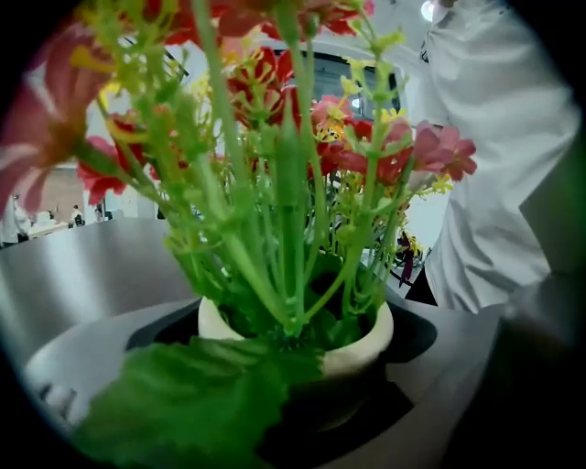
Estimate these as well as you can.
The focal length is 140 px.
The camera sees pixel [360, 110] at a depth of two hundred twenty-three centimetres.
